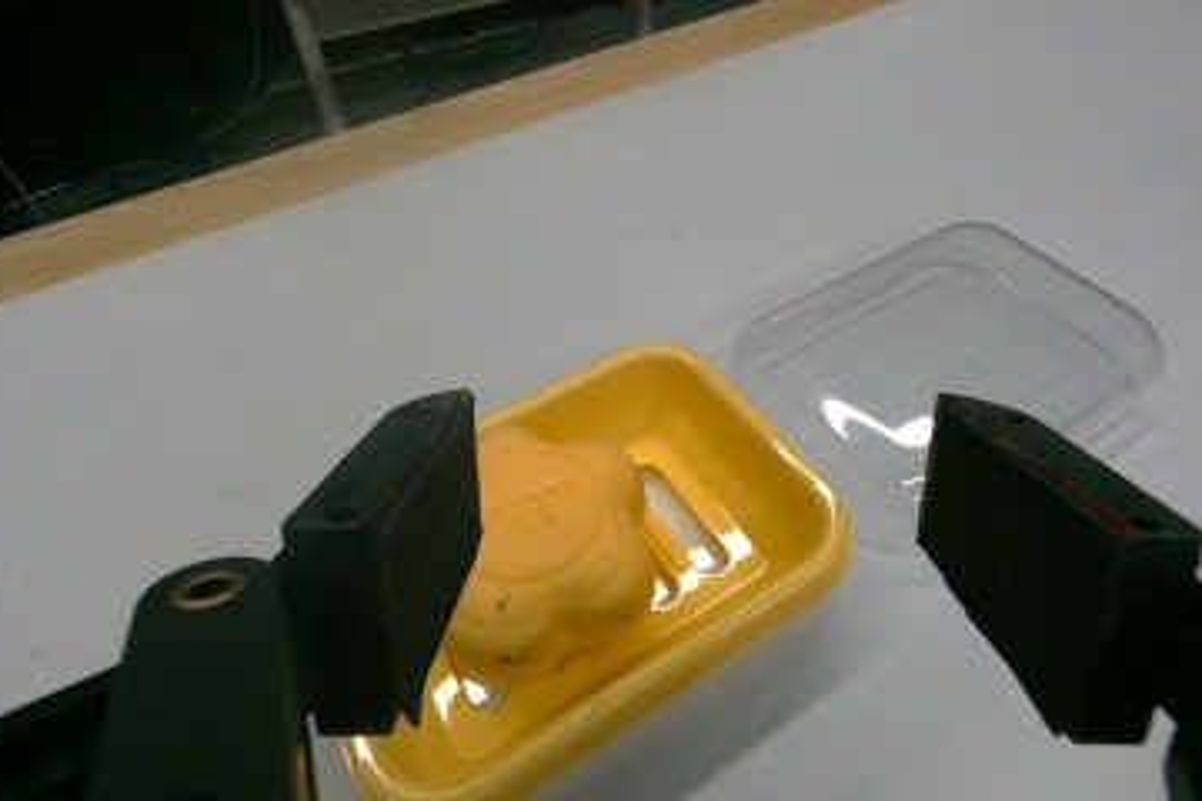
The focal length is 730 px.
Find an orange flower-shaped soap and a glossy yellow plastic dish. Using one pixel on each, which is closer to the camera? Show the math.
Orange flower-shaped soap: pixel (555, 599), depth ≈ 16.2 cm
Glossy yellow plastic dish: pixel (746, 518), depth ≈ 21.1 cm
Compare the depths: 16.2 < 21.1
Closer to the camera: orange flower-shaped soap
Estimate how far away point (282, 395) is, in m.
0.263
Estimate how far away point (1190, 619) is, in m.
0.066
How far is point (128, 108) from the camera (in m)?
1.410
